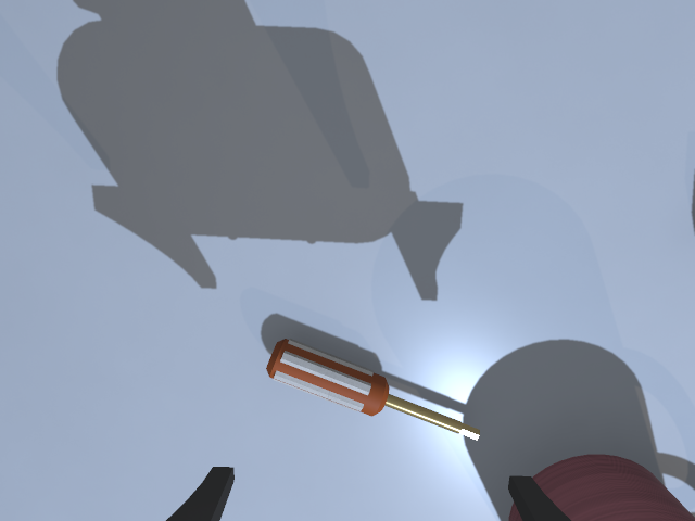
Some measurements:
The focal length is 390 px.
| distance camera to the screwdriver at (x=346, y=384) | 181 millimetres. |
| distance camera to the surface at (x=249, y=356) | 201 millimetres. |
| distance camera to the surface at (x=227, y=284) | 193 millimetres. |
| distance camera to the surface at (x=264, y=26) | 167 millimetres. |
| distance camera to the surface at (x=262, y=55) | 169 millimetres. |
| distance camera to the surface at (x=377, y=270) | 189 millimetres. |
